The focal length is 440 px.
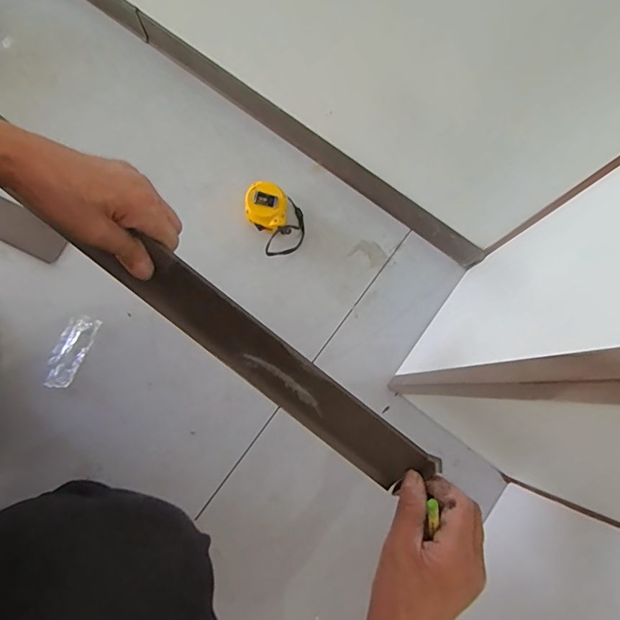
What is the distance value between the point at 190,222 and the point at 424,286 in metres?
0.359

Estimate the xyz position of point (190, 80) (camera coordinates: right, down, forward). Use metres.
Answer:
(-0.189, -0.362, 0.697)

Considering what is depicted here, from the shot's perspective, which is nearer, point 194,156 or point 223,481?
point 223,481

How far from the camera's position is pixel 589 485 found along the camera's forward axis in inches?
18.64

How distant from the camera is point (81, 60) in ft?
2.359

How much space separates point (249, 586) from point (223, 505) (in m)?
0.107

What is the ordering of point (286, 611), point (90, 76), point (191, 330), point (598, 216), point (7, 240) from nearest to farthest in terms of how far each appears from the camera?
point (191, 330) < point (598, 216) < point (286, 611) < point (7, 240) < point (90, 76)

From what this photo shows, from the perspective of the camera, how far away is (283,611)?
0.575m

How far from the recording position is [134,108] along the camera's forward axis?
0.706 m

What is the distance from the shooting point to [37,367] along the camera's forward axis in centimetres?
60.7

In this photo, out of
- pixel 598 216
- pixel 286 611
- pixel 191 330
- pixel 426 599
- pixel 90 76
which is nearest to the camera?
pixel 426 599

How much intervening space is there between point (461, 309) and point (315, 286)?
21.4cm

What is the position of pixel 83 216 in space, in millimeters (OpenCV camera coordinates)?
(-163, -67, 318)

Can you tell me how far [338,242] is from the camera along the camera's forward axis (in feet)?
2.176

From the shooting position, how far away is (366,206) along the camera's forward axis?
2.240ft

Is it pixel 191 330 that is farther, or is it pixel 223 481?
pixel 223 481

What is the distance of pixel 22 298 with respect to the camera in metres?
0.632

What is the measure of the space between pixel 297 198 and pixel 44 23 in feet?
1.700

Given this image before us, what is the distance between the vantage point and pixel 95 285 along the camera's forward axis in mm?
636

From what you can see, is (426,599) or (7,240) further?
(7,240)

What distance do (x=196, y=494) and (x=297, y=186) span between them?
46.3 cm

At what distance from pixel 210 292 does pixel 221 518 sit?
0.356m

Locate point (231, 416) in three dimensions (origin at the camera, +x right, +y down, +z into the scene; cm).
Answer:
(-10.9, 14.9, 61.6)
